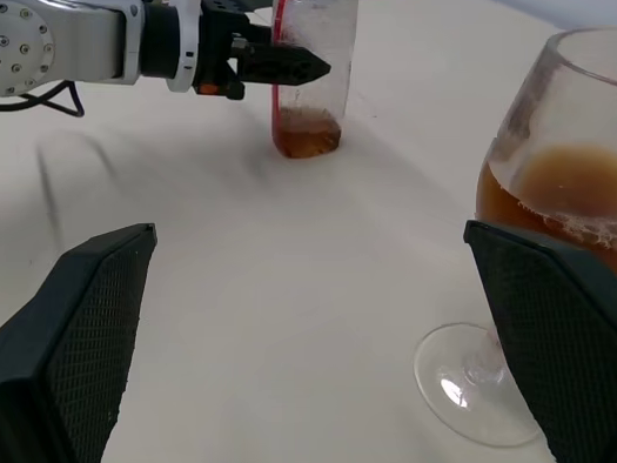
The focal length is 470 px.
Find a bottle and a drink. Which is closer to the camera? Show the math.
Bottle: at (316, 6), depth ≈ 31.4 cm
Drink: at (307, 132), depth ≈ 38.0 cm
Comparison: 31.4 < 38.0
Closer to the camera: bottle
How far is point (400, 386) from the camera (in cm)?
23.3
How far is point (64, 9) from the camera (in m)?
0.270
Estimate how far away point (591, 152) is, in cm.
13.9
